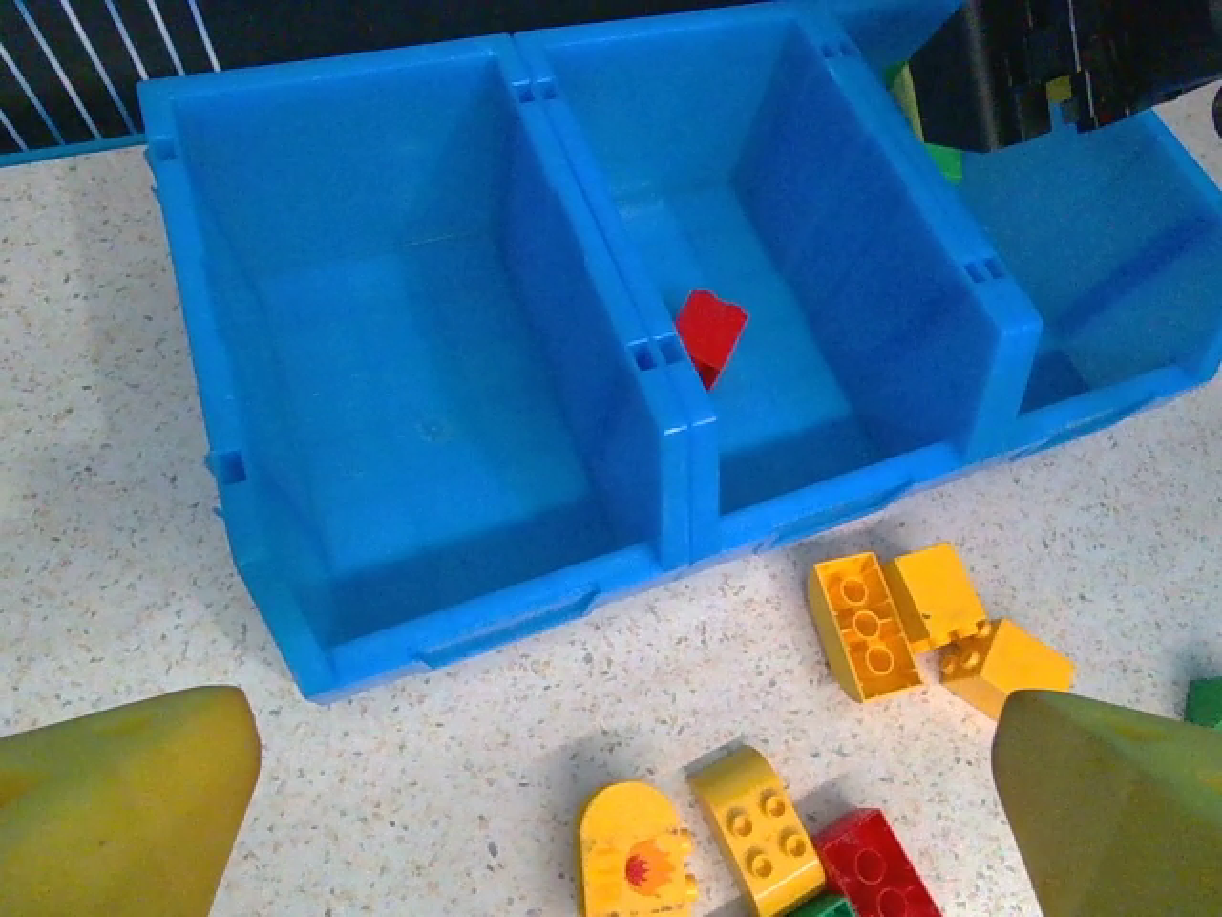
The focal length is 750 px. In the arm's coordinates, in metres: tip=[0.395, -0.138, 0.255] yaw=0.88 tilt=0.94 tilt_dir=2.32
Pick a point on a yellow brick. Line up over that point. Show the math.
Yellow brick: pixel (739, 791)
Going straight down, the gripper lands at: (521, 790)
Gap right in the image ≈ 0.089 m
Gap up in the image ≈ -0.001 m
Image right, in the arm's axes = (cos(yaw), sin(yaw)) = (cos(0.88), sin(0.88)) = (0.637, 0.771)
Image up, in the arm's axes = (-sin(yaw), cos(yaw)) = (-0.771, 0.637)
Move = gap right × image right + gap up × image up = 0.089 × (0.637, 0.771) + (-0.001) × (-0.771, 0.637) = (0.057, 0.068) m
Goal = tip + move = (0.395, -0.138) + (0.057, 0.068) = (0.452, -0.070) m
Distance to move = √(0.057² + 0.068²) = 0.089 m
Lined up before moving (within 0.02 m)? 0.089 ≥ 0.02, so no
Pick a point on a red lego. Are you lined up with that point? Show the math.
Red lego: pixel (867, 864)
Going straight down, the gripper lands at: (521, 790)
Gap right in the image ≈ 0.142 m
Gap up in the image ≈ -0.027 m
Image right, in the arm's axes = (cos(yaw), sin(yaw)) = (cos(0.88), sin(0.88)) = (0.637, 0.771)
Image up, in the arm's axes = (-sin(yaw), cos(yaw)) = (-0.771, 0.637)
Move = gap right × image right + gap up × image up = 0.142 × (0.637, 0.771) + (-0.027) × (-0.771, 0.637) = (0.111, 0.092) m
Goal = tip + move = (0.395, -0.138) + (0.111, 0.092) = (0.506, -0.046) m
Distance to move = √(0.111² + 0.092²) = 0.144 m
Lined up (within 0.02 m)? 0.144 ≥ 0.02, so no
